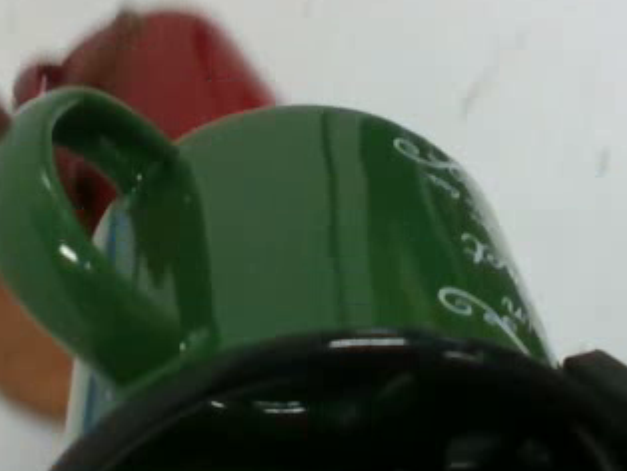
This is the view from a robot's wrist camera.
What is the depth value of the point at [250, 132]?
0.197 m.

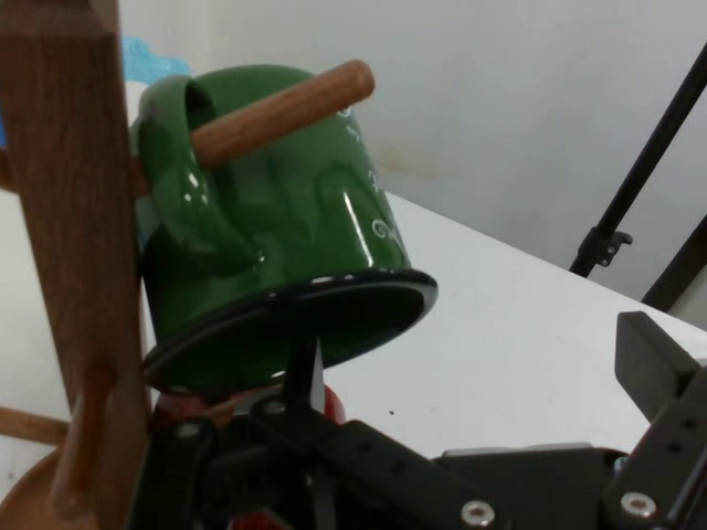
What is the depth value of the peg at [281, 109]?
0.148 m.

